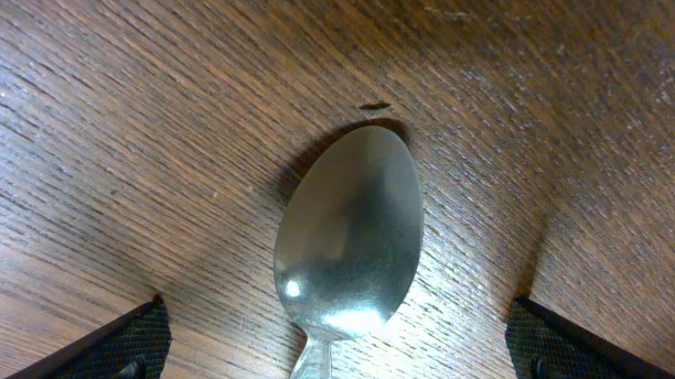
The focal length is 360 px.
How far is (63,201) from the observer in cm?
7.9

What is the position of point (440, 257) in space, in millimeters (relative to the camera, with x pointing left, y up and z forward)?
(-25, -16, 86)

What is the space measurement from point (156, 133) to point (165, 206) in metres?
0.02

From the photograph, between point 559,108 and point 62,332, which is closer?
point 559,108

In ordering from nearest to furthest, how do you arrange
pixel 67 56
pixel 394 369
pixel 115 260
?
pixel 67 56, pixel 115 260, pixel 394 369

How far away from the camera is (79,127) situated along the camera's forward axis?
6.9cm

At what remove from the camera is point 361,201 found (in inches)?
2.58

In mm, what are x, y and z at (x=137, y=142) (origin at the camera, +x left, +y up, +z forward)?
(40, 9, 71)

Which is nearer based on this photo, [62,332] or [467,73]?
[467,73]

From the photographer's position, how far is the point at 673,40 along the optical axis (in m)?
0.06

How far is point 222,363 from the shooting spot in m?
0.11

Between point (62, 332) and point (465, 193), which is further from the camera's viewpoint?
point (62, 332)

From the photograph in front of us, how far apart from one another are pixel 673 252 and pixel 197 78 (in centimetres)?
11.3

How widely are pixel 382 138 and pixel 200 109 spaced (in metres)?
0.03

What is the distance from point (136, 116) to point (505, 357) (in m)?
0.12

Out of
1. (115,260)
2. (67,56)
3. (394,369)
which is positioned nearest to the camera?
(67,56)

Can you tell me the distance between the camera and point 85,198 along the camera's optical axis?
0.257ft

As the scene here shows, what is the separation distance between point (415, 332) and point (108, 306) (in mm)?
85

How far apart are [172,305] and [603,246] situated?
0.361 feet

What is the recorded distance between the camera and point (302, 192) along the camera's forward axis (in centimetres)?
7.1

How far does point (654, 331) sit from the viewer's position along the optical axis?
99 mm

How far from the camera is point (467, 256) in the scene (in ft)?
0.28

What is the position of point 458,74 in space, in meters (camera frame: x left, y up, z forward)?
(-0.021, 0.020, 0.063)
